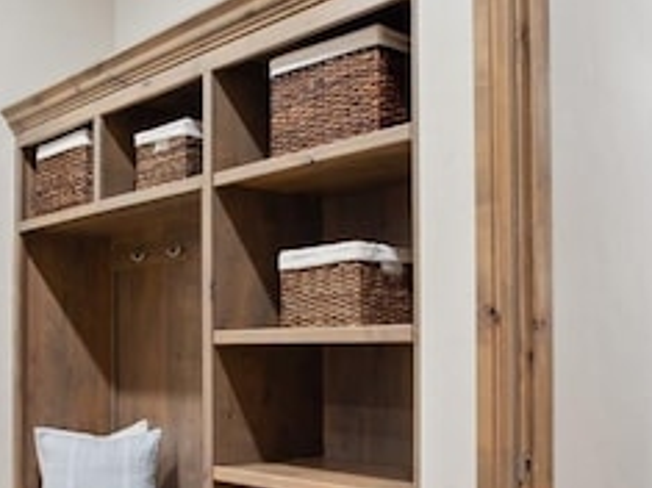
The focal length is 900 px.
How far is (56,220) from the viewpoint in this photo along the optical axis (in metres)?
3.05

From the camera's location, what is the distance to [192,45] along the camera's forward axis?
2.57 metres

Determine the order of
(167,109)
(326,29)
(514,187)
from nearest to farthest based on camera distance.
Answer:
(514,187) < (326,29) < (167,109)

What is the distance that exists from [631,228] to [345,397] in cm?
90

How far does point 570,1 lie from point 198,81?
1.04m

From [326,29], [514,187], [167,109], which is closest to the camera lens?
[514,187]

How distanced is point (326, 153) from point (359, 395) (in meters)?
0.77

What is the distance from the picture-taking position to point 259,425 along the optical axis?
249cm

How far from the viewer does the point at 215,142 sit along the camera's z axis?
2.48m

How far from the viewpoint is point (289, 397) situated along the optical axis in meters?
2.59

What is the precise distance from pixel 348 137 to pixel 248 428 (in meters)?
0.85

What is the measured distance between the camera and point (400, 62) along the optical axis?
224cm

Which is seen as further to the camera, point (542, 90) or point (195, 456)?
point (195, 456)

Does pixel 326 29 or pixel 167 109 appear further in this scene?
pixel 167 109

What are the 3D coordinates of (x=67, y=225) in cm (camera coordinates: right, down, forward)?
(-94, -6, 319)

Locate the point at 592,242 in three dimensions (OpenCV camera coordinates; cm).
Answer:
(57, 1, 207)

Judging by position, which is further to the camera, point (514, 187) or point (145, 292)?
point (145, 292)

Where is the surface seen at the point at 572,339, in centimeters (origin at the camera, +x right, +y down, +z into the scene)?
(52, 21, 198)

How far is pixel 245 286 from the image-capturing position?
2483 millimetres

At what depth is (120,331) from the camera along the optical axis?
3.46 meters

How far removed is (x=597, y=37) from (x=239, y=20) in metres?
0.88

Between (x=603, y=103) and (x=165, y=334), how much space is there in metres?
1.73

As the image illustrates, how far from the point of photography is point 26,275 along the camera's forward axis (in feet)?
10.6
